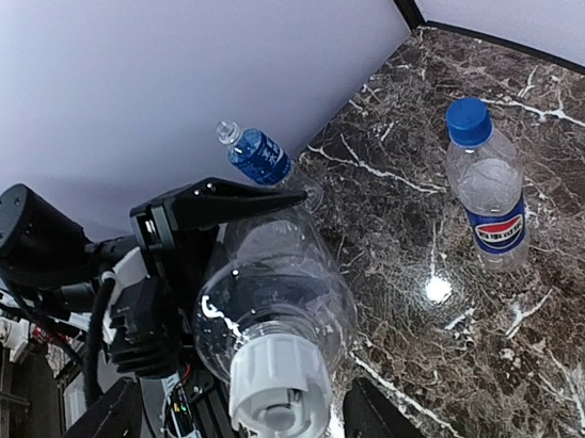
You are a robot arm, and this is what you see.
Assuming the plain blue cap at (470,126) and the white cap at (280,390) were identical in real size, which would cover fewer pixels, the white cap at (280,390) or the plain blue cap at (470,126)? the plain blue cap
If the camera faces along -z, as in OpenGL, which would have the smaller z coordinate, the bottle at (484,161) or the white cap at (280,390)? the bottle
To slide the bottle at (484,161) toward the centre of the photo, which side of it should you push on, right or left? right
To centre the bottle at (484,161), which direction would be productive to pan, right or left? right
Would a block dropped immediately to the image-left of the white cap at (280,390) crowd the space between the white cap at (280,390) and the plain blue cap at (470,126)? no
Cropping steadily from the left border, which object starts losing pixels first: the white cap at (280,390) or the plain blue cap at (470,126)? the white cap
